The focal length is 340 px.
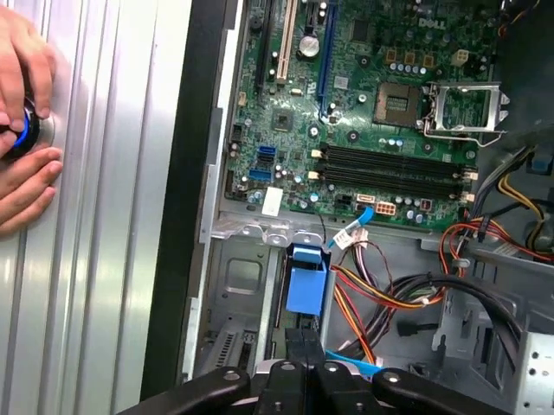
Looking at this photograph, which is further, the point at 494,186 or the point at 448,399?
the point at 494,186

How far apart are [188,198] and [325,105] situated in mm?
205

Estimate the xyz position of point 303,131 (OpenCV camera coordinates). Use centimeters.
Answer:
(2.6, -8.1, 34.4)

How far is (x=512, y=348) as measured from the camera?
9.42 inches

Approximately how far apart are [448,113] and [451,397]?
31.3 centimetres

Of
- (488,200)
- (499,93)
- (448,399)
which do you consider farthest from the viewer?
(488,200)

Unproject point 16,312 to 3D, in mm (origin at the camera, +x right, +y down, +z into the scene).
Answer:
(-285, 110, 370)

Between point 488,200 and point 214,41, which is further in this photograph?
point 488,200

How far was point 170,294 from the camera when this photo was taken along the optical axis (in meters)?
0.190

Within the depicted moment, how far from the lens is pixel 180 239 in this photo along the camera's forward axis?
0.621 feet

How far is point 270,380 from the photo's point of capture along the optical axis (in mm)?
103

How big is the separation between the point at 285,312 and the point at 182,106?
0.134m

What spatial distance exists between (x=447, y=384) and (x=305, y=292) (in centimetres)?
23.9

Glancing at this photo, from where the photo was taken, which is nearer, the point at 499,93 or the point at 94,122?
the point at 499,93

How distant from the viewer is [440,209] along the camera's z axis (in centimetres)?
34.5

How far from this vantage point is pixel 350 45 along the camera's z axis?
34.1cm

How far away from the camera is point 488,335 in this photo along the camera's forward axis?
351 millimetres

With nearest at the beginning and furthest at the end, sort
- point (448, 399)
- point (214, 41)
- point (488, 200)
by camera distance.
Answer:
1. point (448, 399)
2. point (214, 41)
3. point (488, 200)

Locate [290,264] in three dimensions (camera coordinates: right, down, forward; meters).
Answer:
(0.008, 0.032, 0.208)

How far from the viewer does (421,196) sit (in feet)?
1.115

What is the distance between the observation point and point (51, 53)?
1.180 feet

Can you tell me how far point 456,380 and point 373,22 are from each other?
36.1cm

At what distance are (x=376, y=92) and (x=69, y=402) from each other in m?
0.464
